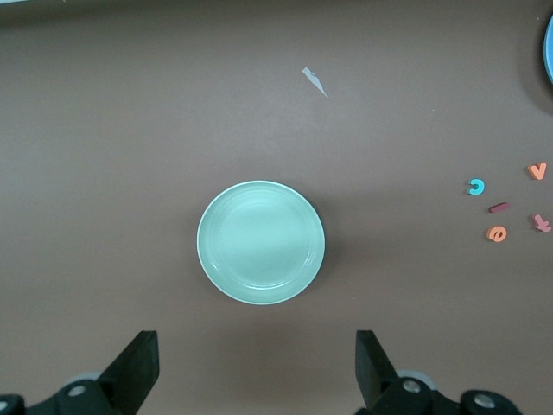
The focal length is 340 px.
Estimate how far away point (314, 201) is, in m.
0.529
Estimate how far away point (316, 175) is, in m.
0.522
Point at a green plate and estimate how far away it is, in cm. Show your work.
Pixel: (260, 231)
Edges: (197, 242), (324, 242)
Size in the image = 324 − 197 = 127 px
True size ≈ 19.8 cm
Depth = focal length × true size ÷ size in the image = 340 × 19.8 ÷ 127 = 53.0 cm
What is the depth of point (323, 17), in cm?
48.6
